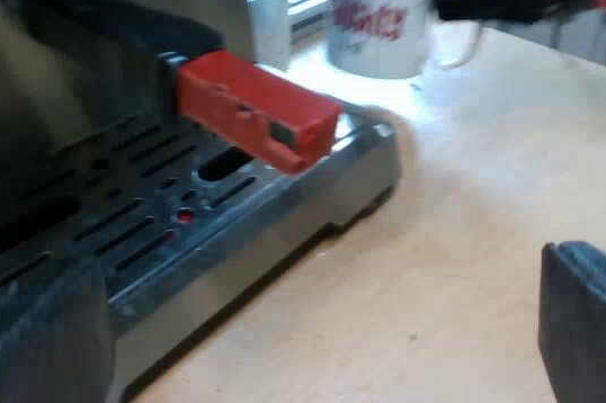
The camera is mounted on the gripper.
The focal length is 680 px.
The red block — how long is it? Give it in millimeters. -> 49 millimetres
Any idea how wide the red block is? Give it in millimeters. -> 23 millimetres
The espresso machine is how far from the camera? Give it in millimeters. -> 397 millimetres
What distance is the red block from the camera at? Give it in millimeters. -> 179 millimetres
